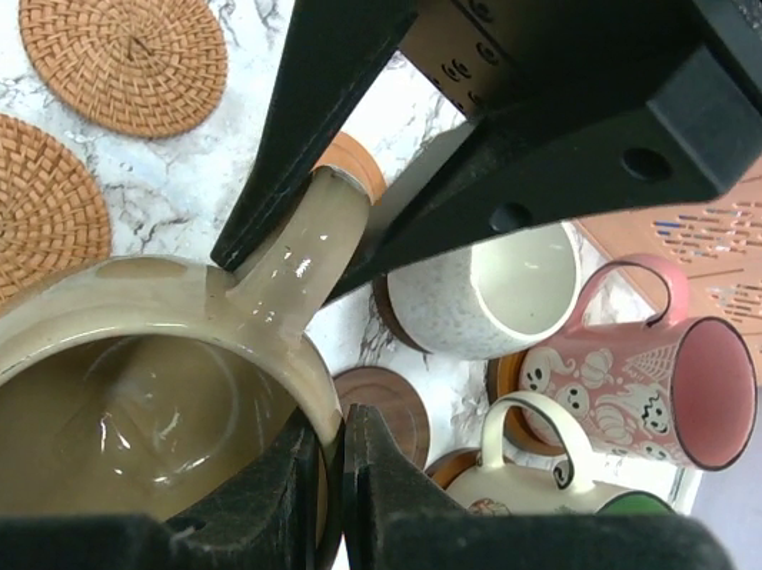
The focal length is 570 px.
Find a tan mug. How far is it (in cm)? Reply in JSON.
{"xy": [135, 379], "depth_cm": 16.9}
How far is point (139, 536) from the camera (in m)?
0.034
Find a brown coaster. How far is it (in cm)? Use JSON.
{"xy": [140, 65], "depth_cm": 28.8}
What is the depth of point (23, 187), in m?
0.261
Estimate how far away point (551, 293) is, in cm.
32.2
